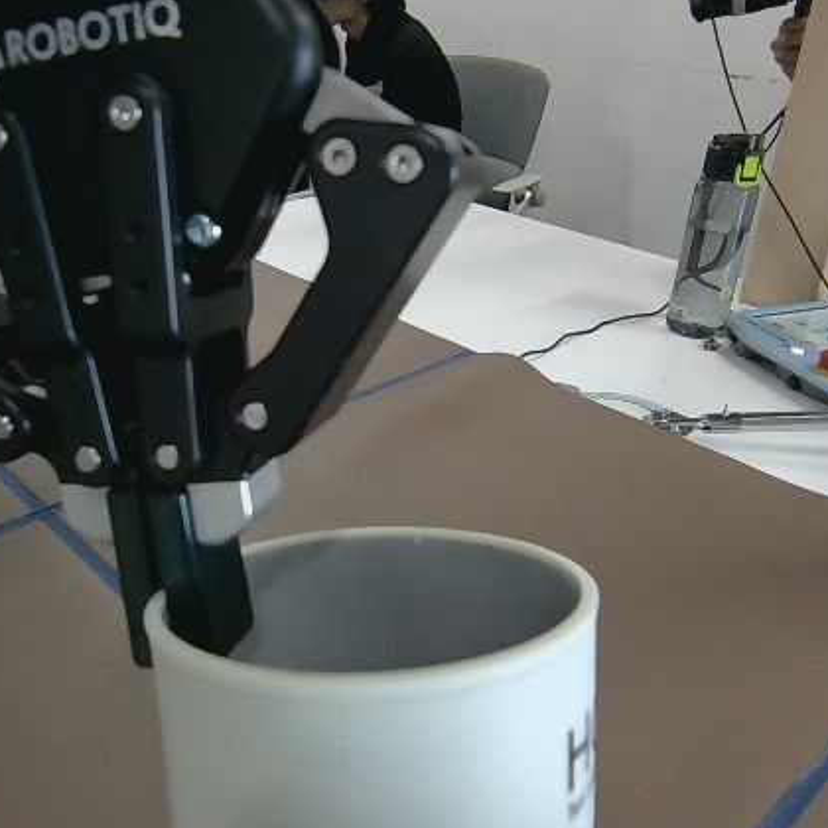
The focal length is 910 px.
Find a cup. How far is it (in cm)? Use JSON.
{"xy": [387, 752], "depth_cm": 13.7}
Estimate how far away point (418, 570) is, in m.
0.184
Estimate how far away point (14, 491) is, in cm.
58.1
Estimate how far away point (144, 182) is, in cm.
15.8
